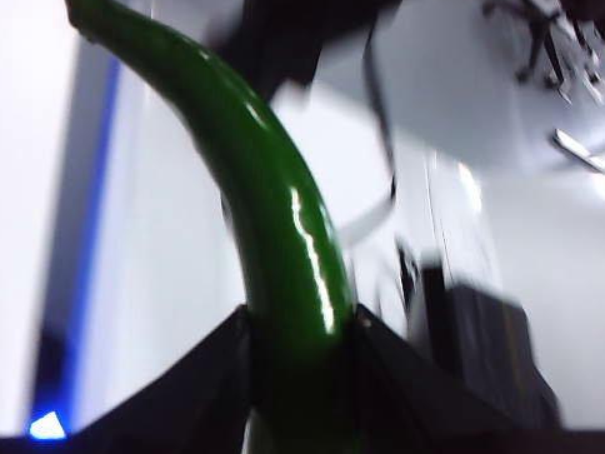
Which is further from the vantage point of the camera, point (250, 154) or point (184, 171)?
point (184, 171)

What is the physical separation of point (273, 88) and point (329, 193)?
0.638 feet

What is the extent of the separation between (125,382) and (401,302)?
289mm

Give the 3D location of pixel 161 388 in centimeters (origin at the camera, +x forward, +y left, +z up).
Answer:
(9.2, 2.3, -2.6)

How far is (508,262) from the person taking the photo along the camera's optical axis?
0.738 m

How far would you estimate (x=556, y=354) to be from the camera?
29.20 inches

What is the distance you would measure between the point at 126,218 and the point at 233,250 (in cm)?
7.9

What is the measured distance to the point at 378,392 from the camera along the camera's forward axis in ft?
0.337

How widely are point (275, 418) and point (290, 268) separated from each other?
30 millimetres

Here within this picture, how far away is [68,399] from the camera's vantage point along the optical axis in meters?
0.292

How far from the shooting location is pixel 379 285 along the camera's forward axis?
1.688ft

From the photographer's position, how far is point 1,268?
0.939ft

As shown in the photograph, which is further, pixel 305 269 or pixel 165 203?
pixel 165 203

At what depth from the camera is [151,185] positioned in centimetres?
35.9

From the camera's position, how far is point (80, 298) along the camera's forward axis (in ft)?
1.015

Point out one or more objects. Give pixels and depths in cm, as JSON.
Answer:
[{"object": "glossy green cucumber", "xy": [268, 196], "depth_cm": 12.0}]

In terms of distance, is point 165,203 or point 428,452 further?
point 165,203

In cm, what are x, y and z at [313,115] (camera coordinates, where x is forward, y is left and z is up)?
(50.3, -0.9, 9.9)
